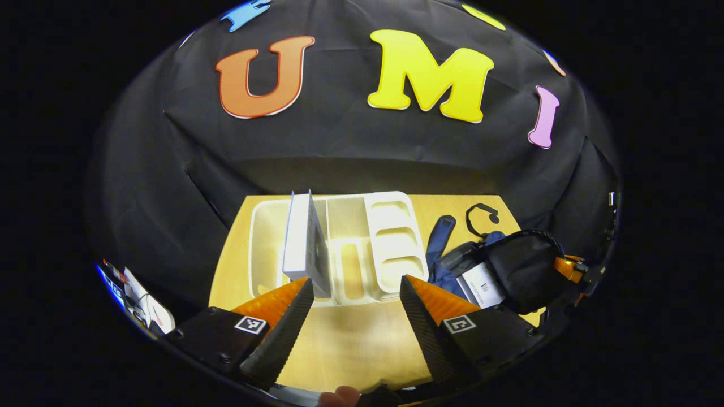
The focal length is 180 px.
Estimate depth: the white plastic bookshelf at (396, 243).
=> 29.5 cm
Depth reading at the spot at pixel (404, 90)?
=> 33.0 cm
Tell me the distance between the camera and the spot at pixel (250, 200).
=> 53.0 cm
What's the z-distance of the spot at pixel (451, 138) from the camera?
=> 42.6 cm
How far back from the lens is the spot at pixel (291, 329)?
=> 7.8 cm
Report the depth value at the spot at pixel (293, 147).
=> 45.0 cm
